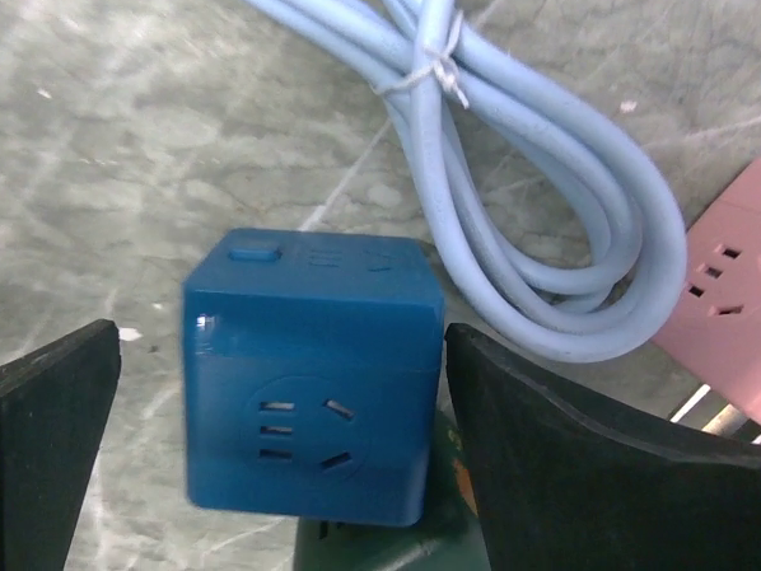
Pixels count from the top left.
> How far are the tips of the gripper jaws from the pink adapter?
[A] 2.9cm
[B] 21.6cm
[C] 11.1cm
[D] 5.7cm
[C]
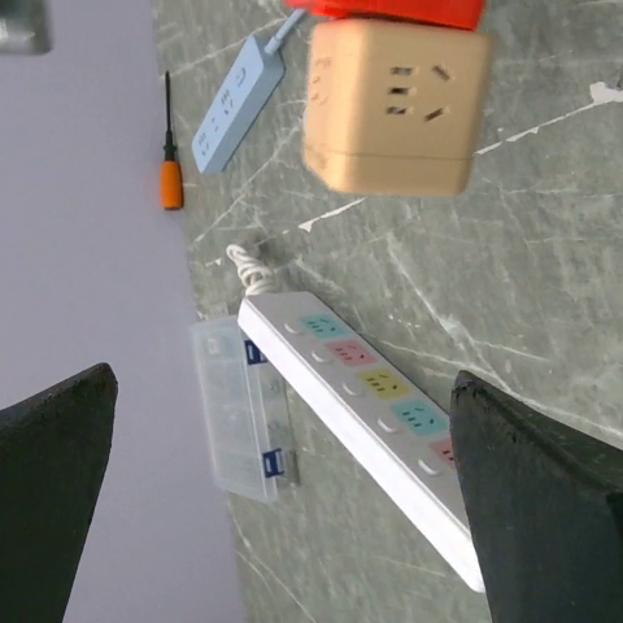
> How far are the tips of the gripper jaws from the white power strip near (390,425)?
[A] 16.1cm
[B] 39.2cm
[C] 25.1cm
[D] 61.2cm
[C]
